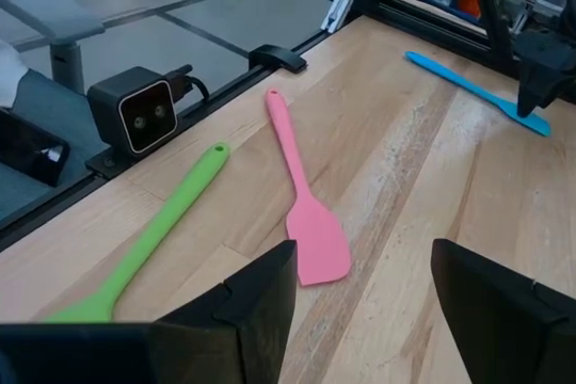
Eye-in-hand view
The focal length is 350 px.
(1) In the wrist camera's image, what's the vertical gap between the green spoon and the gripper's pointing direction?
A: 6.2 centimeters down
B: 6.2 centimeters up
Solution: A
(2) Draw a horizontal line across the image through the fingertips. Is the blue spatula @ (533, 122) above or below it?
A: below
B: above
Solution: B
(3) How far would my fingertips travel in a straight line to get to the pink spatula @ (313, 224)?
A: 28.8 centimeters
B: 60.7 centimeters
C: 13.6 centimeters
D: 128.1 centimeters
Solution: C
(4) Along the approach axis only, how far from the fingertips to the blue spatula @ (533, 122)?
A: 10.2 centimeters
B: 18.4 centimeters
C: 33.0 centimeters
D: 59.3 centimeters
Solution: C
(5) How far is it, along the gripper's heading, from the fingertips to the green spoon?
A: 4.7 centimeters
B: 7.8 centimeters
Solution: A
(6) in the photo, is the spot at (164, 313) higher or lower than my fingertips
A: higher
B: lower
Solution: B
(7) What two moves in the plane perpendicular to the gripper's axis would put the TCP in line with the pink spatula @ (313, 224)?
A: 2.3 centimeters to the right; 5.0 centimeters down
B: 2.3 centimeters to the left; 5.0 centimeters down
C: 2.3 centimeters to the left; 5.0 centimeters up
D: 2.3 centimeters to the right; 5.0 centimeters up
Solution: B
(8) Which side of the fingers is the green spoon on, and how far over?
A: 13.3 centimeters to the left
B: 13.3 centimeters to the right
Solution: A
